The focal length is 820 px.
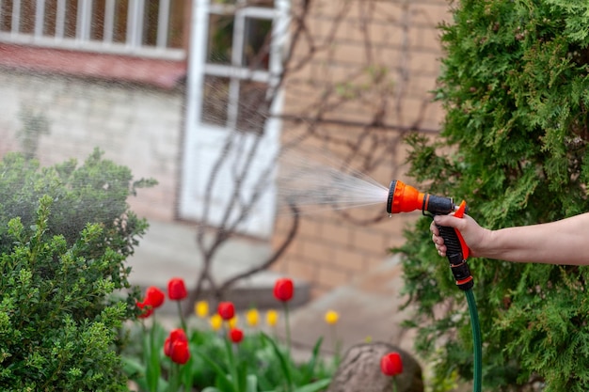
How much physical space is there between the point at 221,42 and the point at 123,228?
229 inches

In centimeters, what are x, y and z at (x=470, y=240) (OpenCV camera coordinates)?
(44, 11, 206)

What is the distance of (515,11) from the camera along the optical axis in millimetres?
2520

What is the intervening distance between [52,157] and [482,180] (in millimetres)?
1410

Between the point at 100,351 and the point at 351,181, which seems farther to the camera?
the point at 351,181

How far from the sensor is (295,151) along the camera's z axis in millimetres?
6098

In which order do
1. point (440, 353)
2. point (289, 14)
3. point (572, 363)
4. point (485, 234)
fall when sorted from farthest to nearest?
point (289, 14) → point (440, 353) → point (572, 363) → point (485, 234)

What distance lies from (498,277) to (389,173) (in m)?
3.55

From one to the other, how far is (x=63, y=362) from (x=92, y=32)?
6.07 feet

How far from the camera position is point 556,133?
7.99 ft

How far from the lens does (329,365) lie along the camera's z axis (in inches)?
177

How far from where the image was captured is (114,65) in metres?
4.22

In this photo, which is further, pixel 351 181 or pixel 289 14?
pixel 289 14

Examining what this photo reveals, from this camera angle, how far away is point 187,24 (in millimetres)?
8102

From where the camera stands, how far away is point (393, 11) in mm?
6258

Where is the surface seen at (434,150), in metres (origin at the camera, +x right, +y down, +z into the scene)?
(0.49, -0.16, 2.87)

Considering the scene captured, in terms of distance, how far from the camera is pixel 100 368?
2.25 metres

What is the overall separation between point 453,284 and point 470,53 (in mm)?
808

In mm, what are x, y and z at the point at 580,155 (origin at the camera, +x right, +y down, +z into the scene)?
(896, -127, 2574)

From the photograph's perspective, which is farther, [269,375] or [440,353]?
[269,375]

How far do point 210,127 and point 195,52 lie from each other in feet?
3.17

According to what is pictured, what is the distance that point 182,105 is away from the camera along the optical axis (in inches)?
267

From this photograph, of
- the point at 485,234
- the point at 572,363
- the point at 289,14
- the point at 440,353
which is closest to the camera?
the point at 485,234
